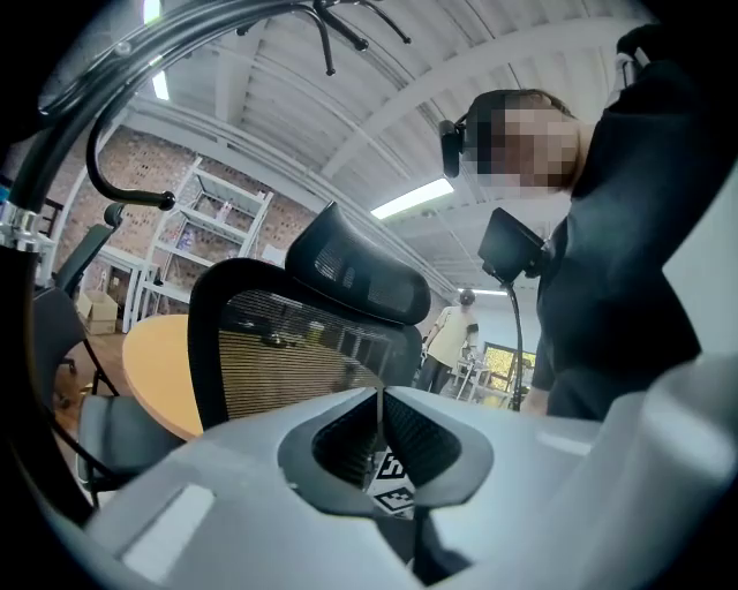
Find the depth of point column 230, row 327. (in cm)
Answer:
About 17.4 centimeters.
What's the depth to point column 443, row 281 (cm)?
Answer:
417.0 centimeters from the camera.
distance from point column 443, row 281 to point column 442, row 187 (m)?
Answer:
Somewhere around 3.002 meters.
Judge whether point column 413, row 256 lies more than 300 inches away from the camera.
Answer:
no
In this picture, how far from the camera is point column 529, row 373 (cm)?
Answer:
Its depth is about 210.5 centimeters.
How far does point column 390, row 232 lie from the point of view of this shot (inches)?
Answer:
That's 121.6 inches.
